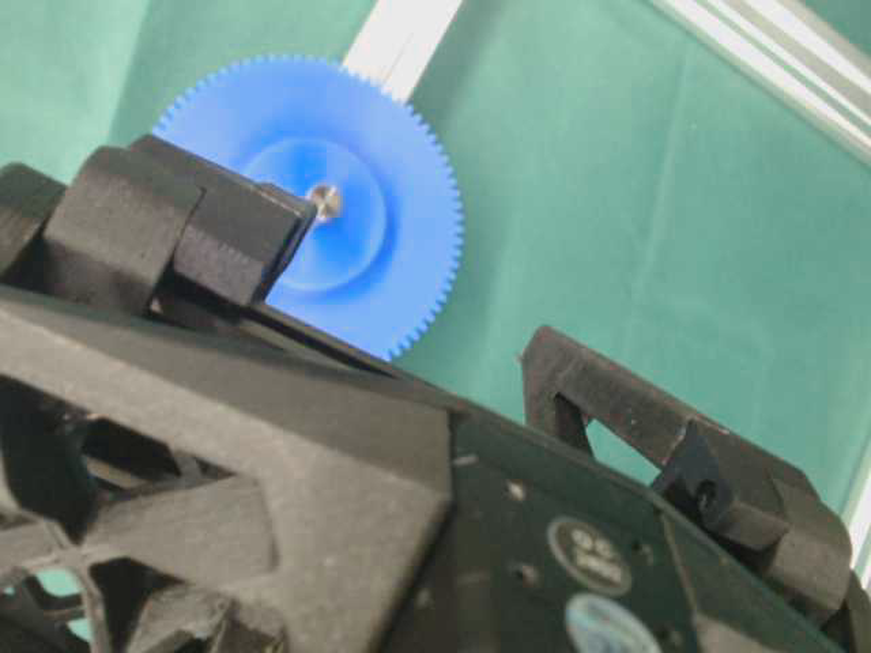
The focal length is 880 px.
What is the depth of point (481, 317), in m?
0.387
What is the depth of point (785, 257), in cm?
38.3
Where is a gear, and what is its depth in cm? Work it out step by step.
Location: (301, 125)
Edge pixels: (245, 61), (424, 330)
Size in the image = √((424 - 245)² + (330 - 61)²) = 323 px
Physical size ≈ 13.4 cm
Distance = focal length · physical size / size in the image = 880 · 13.4 / 323 = 36.5 cm
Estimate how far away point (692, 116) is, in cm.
37.7
